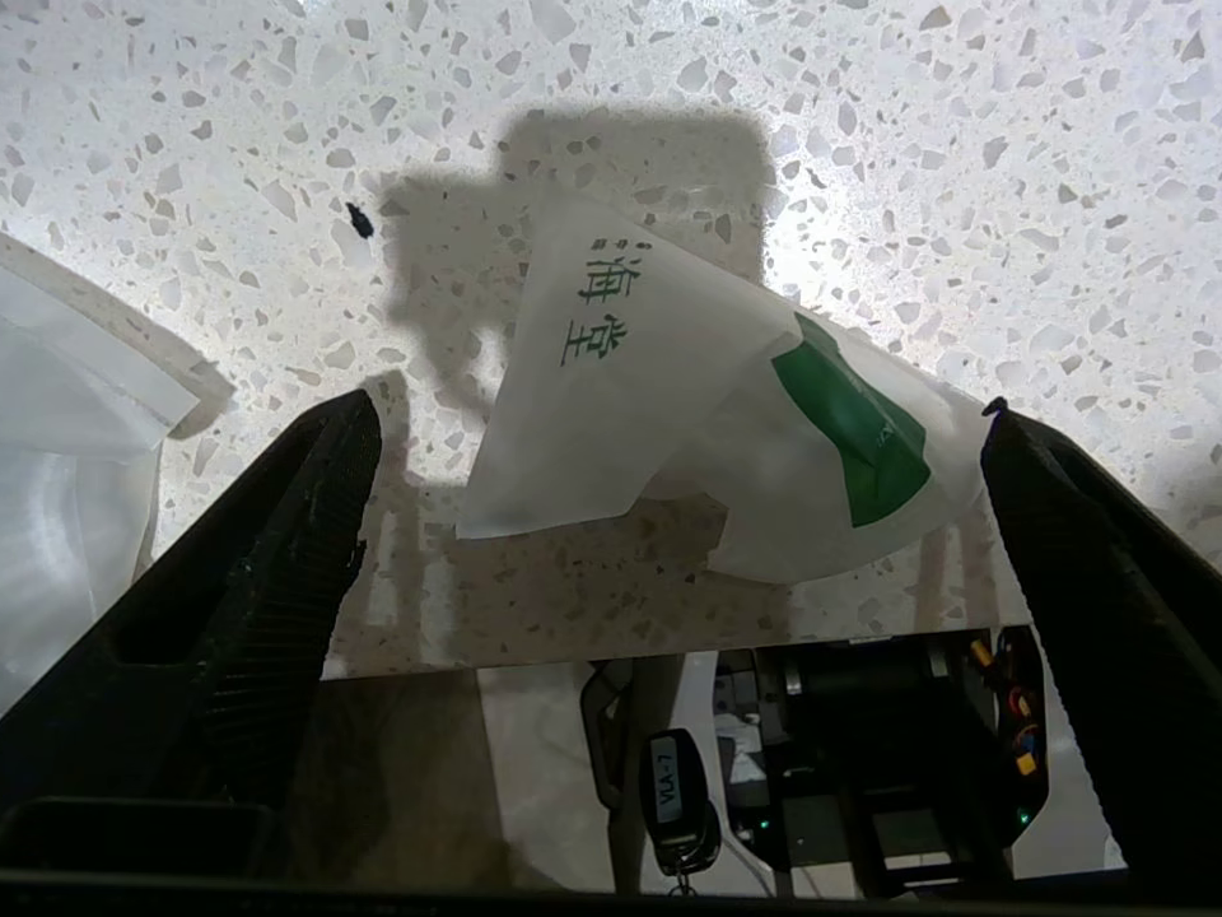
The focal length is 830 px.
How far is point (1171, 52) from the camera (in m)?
0.132
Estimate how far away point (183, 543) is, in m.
0.091
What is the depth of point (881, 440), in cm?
11.0
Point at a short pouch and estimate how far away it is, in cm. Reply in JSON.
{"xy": [691, 422], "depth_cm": 10.9}
